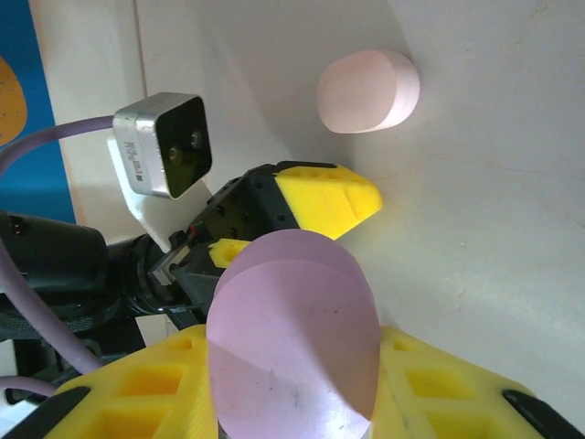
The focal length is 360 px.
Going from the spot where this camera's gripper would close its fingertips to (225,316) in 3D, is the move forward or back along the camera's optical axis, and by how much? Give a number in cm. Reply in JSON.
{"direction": "back", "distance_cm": 1.7}

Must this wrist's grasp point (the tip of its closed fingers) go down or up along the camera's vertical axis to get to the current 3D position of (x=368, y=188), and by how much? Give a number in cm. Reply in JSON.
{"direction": "up", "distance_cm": 5.0}

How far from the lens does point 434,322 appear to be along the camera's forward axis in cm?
20.8

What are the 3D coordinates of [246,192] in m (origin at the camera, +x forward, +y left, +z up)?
(0.222, 0.027, 0.017)

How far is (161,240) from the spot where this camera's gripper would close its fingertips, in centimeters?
12.5

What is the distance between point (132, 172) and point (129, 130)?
0.021 meters

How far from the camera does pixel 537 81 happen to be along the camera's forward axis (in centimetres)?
14.3

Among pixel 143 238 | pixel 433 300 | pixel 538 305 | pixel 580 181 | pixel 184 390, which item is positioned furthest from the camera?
pixel 143 238

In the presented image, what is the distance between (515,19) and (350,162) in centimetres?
11.4

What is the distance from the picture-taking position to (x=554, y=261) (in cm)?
15.1

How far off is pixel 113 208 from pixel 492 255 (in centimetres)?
60.0

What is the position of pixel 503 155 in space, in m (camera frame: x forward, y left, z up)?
(0.159, -0.095, 0.029)

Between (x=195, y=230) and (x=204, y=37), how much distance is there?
0.875ft

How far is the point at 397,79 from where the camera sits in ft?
0.552

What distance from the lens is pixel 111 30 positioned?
0.546 m

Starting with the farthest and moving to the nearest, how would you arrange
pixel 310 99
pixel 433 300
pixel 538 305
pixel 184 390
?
pixel 310 99 > pixel 433 300 > pixel 538 305 > pixel 184 390

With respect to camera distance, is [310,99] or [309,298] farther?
[310,99]

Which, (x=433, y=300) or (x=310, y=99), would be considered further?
(x=310, y=99)

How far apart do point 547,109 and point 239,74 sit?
254 millimetres

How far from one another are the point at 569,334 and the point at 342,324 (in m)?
0.135

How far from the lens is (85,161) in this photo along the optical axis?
1.872 feet

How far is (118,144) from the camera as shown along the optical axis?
167 mm

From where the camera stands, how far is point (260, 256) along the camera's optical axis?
7.9cm

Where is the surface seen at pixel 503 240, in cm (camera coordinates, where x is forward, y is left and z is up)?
(16.7, -10.0, -1.0)

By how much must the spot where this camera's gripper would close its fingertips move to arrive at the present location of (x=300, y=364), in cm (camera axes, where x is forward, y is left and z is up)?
(-1.9, -0.1, 0.3)

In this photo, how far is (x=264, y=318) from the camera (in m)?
0.076

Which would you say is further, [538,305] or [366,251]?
[366,251]
